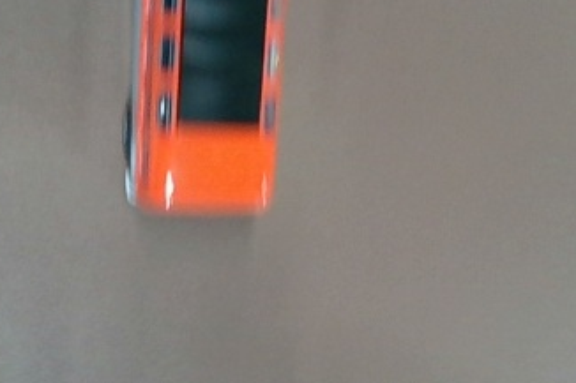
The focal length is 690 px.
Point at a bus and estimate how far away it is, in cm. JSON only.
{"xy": [207, 37], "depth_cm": 22.0}
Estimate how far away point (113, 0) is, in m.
0.254
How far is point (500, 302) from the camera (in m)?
0.315
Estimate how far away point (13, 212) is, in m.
0.257
